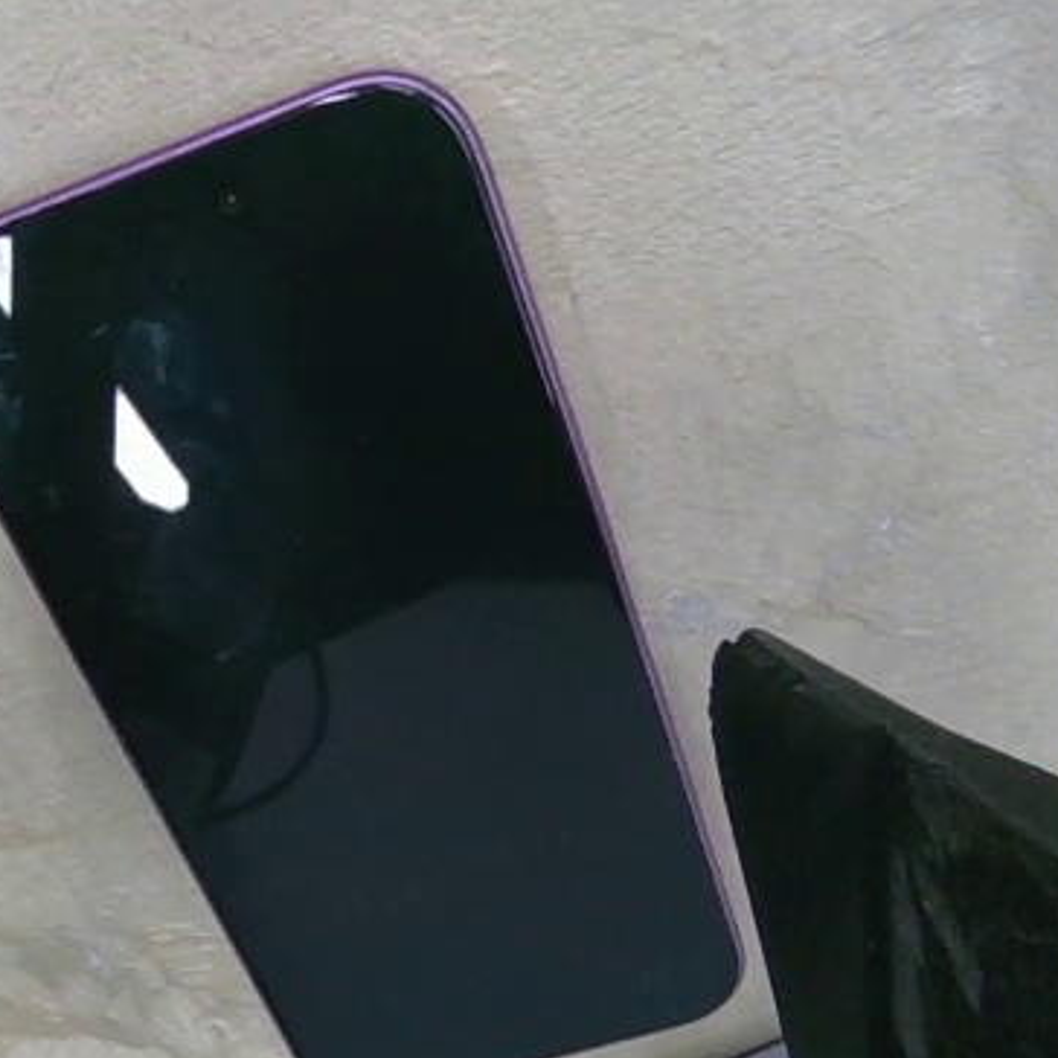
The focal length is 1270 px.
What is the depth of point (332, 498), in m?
0.16
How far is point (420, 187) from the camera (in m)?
0.14
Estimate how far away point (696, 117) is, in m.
0.15
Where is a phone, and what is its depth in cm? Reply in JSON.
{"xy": [231, 344], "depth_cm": 15.2}
